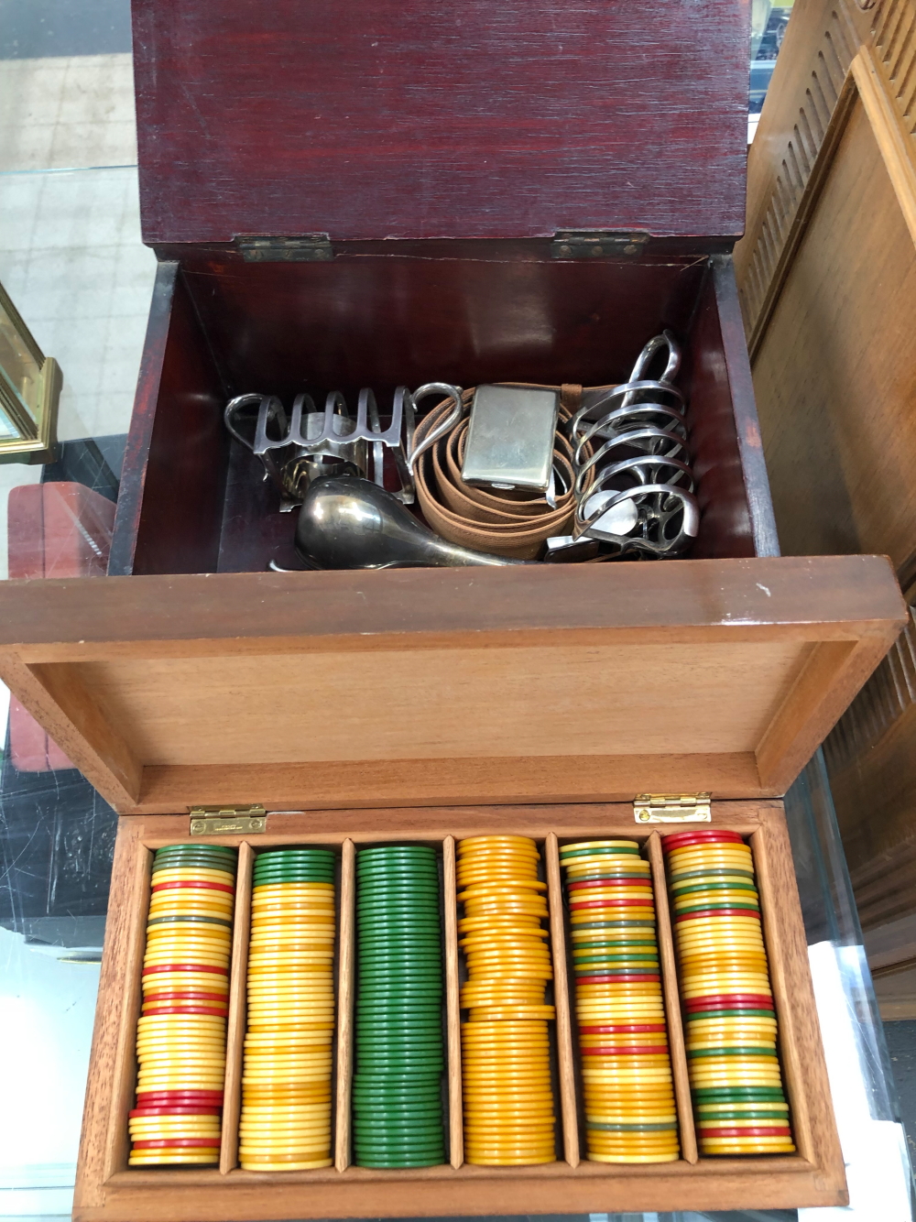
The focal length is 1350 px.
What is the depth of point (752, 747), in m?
0.57
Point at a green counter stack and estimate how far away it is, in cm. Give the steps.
Location: (399, 1009)
Edge pixels: (399, 845), (399, 1166)
Size in pixels = 1166 − 845 = 321 px
Actual size ≈ 13.3 cm
Distance from the camera = focal length × actual size / size in pixels = 1350 × 13.3 / 321 = 55.9 cm
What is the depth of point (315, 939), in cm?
56.5
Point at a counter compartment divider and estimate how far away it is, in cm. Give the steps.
Location: (237, 1012)
Edge pixels: (225, 1173), (247, 841)
Size in pixels = √((247 − 225)² + (1173 − 841)²) = 333 px
Actual size ≈ 13.5 cm
Distance from the camera = focal length × actual size / size in pixels = 1350 × 13.5 / 333 = 54.7 cm
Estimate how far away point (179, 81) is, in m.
0.58
